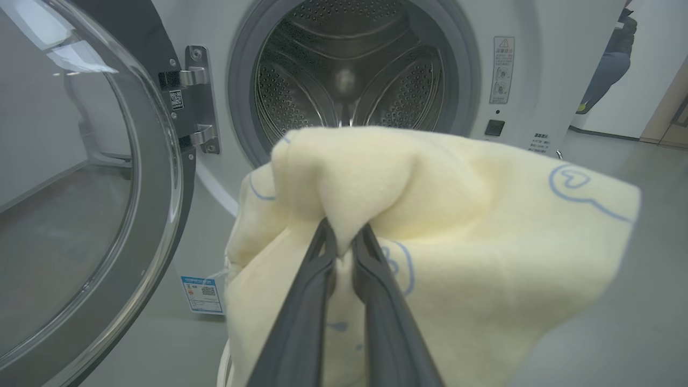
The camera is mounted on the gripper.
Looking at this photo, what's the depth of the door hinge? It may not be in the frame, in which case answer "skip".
33.2cm

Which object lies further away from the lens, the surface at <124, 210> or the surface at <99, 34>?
The surface at <124, 210>

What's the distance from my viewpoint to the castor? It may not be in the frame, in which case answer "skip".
skip

